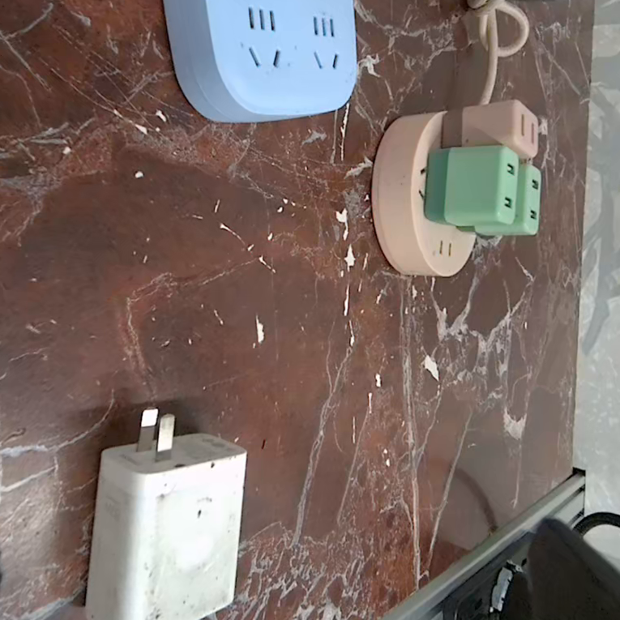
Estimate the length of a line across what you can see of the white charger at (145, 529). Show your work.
Physical span ~ 5.6 cm
Edges: (95, 525), (238, 539)
Span in pixels = sqrt((238 - 95)**2 + (539 - 525)**2) = 144 px
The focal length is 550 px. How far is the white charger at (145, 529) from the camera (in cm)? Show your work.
Depth = focal length * physical span / span in pixels = 550 * 5.6 / 144 = 21.4 cm
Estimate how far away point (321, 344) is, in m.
0.309
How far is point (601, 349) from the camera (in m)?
0.729
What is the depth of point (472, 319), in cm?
45.9
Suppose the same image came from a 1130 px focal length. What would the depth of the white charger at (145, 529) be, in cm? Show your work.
Depth = focal length * physical span / span in pixels = 1130 * 5.6 / 144 = 43.9 cm
